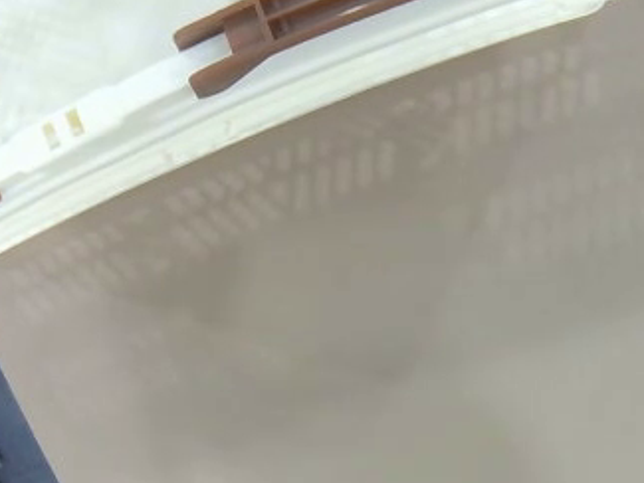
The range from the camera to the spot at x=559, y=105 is 337 mm.
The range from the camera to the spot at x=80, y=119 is 168 mm.
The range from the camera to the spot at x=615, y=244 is 343 mm.
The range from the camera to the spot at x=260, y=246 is 370 mm.
